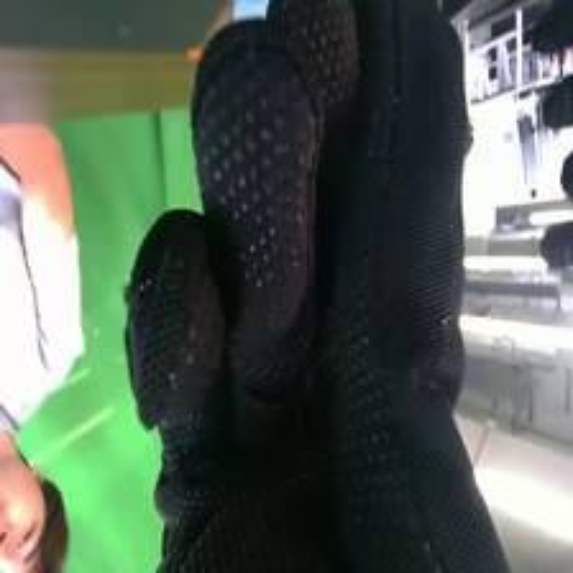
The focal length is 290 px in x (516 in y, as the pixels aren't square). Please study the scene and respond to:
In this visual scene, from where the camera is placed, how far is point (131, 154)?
111.2cm

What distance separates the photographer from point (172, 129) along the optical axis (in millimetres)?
1183

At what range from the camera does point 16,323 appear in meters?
0.635

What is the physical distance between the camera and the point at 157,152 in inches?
46.45

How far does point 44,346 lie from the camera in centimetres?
67.0

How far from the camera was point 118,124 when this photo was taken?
3.525ft

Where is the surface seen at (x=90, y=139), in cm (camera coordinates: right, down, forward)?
(-70.2, -28.9, 101.3)

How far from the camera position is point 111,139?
105.8 centimetres

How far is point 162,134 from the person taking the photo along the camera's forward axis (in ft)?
3.802

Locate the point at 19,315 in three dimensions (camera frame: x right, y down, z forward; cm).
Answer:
(-60.0, 3.9, 63.7)

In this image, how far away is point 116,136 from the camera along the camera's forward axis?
106.9 centimetres

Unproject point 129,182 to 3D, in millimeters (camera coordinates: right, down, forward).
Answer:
(-618, -221, 1109)
